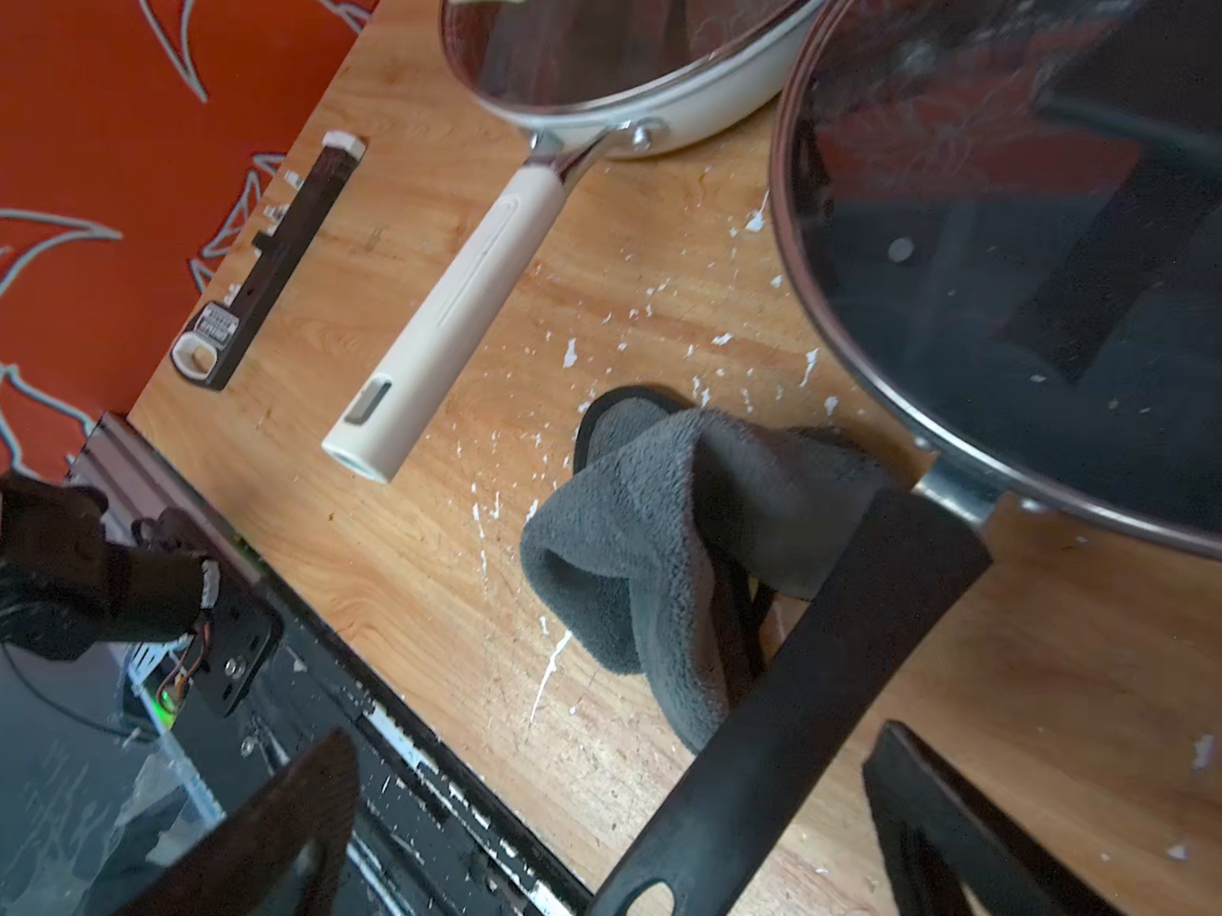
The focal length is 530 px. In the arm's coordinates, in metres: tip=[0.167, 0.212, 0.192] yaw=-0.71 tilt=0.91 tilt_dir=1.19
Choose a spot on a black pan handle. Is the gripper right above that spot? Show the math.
Black pan handle: at (793, 713)
Where the gripper would land: (714, 726)
Gap right in the image ≈ 0.024 m
Gap up in the image ≈ 0.003 m
Image right, in the arm's axes = (cos(yaw), sin(yaw)) = (cos(-0.71), sin(-0.71)) = (0.758, -0.652)
Image up, in the arm's axes = (-sin(yaw), cos(yaw)) = (0.652, 0.758)
Move = gap right × image right + gap up × image up = 0.024 × (0.758, -0.652) + 0.003 × (0.652, 0.758) = (0.020, -0.013) m
New position = tip + move = (0.167, 0.212) + (0.020, -0.013) = (0.187, 0.199) m
Length of the move = √(0.020² + (-0.013)²) = 0.024 m
Lined up (within 0.02 m)? 0.024 ≥ 0.02, so no
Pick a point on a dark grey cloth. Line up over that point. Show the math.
Dark grey cloth: at (661, 522)
Where the gripper would land: (714, 726)
Gap right in the image ≈ -0.012 m
Gap up in the image ≈ 0.057 m
Image right, in the arm's axes = (cos(yaw), sin(yaw)) = (cos(-0.71), sin(-0.71)) = (0.758, -0.652)
Image up, in the arm's axes = (-sin(yaw), cos(yaw)) = (0.652, 0.758)
Move = gap right × image right + gap up × image up = -0.012 × (0.758, -0.652) + 0.057 × (0.652, 0.758) = (0.028, 0.051) m
New position = tip + move = (0.167, 0.212) + (0.028, 0.051) = (0.195, 0.263) m
Length of the move = √(0.028² + 0.051²) = 0.058 m
Lined up before moving (within 0.02 m)? 0.058 ≥ 0.02, so no
